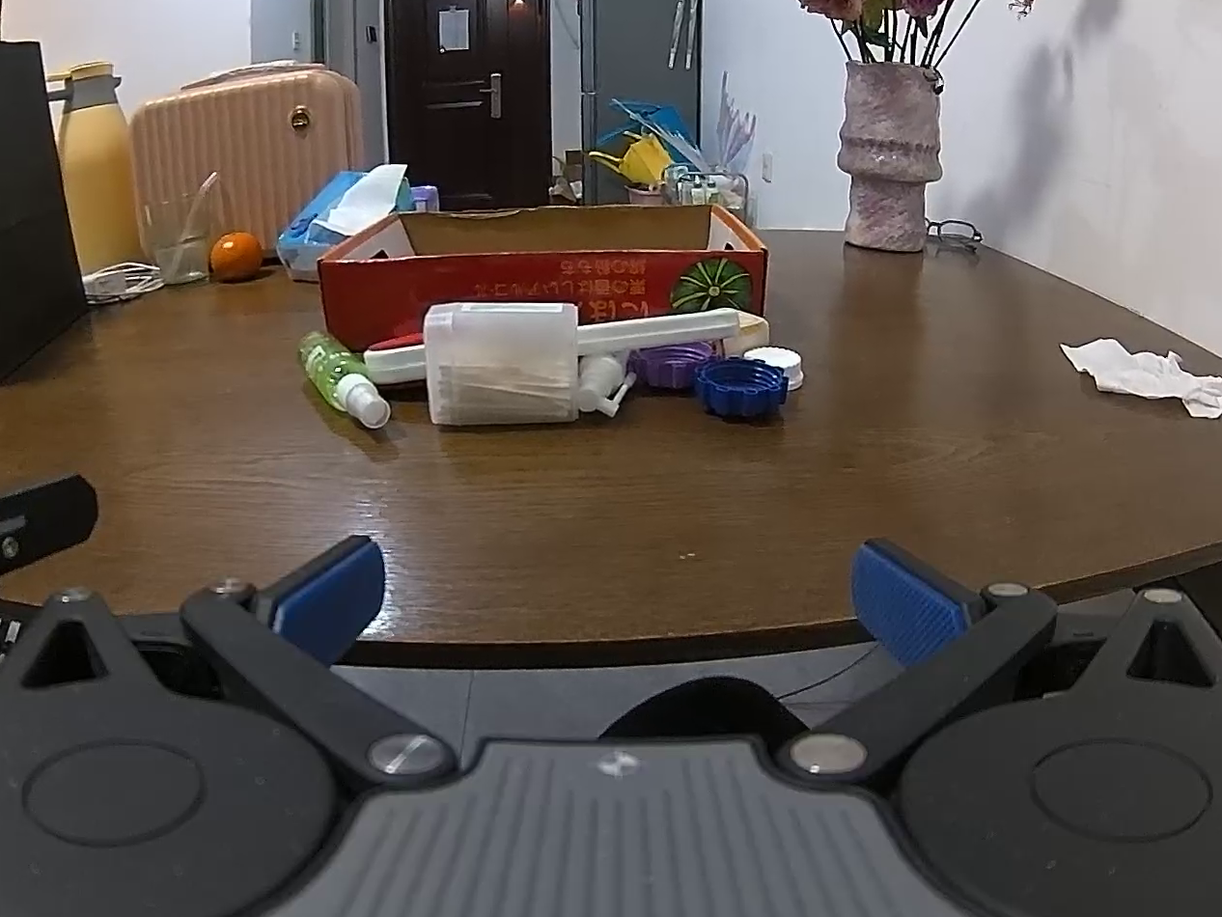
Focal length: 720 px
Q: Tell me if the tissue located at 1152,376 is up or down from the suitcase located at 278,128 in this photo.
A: Down
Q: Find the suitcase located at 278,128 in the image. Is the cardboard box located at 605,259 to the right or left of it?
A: Right
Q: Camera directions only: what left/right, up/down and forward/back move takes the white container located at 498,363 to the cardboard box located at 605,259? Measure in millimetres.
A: Right 55 millimeters; up 75 millimeters; forward 114 millimeters
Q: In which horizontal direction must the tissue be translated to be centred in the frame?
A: Left
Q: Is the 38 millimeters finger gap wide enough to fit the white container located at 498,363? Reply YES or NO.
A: NO
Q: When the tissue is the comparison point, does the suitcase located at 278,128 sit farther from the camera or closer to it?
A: Farther
